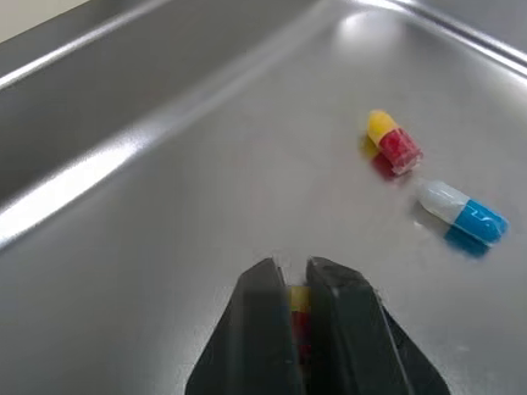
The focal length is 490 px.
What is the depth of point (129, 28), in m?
0.120
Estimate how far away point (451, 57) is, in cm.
15.9
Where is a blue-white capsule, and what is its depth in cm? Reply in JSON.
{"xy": [445, 202], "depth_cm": 11.8}
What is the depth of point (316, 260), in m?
0.107
